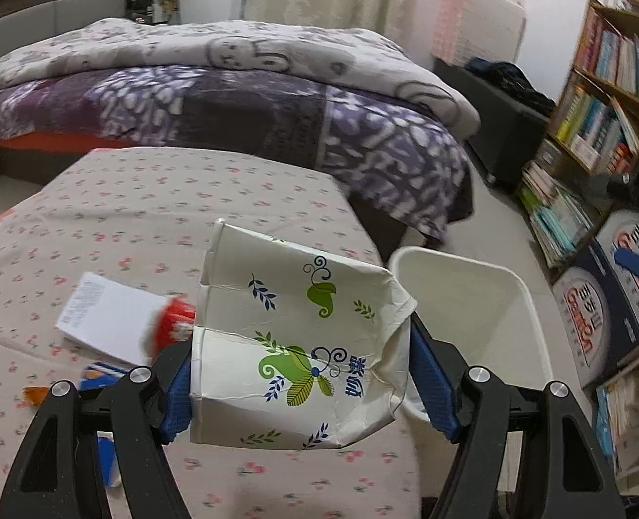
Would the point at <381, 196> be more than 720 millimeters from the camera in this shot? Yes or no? no
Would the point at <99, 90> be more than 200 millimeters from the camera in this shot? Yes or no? yes
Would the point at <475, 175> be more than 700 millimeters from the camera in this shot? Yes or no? yes
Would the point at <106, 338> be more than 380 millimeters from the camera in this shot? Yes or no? no
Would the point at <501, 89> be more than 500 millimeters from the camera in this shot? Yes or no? yes
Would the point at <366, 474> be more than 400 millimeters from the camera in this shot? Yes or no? no
